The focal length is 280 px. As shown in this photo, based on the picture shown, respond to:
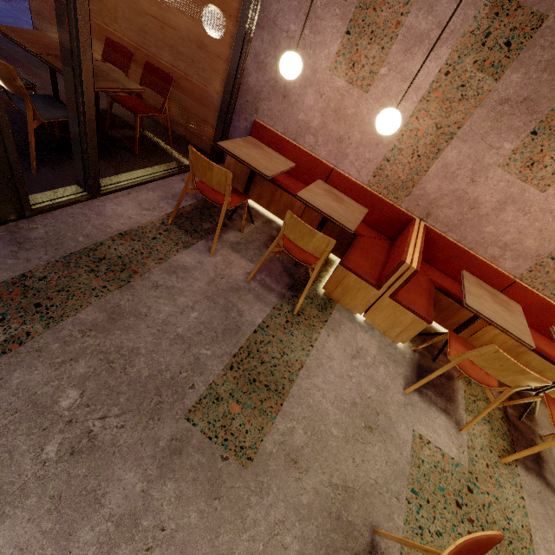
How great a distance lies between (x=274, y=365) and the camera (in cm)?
217

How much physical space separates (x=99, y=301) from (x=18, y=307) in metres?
0.43

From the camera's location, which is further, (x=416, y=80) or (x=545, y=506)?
(x=416, y=80)

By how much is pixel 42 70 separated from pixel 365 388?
602cm

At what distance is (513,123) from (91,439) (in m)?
4.04

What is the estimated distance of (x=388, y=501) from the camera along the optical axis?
1.80 m

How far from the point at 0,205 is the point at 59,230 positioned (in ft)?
1.22

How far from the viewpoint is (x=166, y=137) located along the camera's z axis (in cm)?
408

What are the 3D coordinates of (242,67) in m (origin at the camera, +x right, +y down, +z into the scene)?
(-0.42, -2.54, 3.36)

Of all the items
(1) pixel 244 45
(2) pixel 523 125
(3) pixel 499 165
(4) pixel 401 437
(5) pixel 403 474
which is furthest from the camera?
(1) pixel 244 45

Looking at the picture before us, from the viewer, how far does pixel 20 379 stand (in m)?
1.53

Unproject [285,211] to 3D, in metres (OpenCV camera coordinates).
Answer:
(0.10, -0.84, 3.52)

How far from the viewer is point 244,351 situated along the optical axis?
7.06 feet

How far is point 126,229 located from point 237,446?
206 centimetres

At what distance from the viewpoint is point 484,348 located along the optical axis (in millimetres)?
2004

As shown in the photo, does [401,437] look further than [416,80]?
No

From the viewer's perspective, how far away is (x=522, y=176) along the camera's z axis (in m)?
2.71

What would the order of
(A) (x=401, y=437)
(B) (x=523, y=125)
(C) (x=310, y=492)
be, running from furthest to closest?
1. (B) (x=523, y=125)
2. (A) (x=401, y=437)
3. (C) (x=310, y=492)

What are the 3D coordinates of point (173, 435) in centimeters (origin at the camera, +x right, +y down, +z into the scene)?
(-60, 92, 161)

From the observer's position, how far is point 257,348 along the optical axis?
7.29 ft

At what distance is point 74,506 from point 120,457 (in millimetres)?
238

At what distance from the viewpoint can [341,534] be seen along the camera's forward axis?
62.5 inches

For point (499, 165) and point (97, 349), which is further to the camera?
point (499, 165)
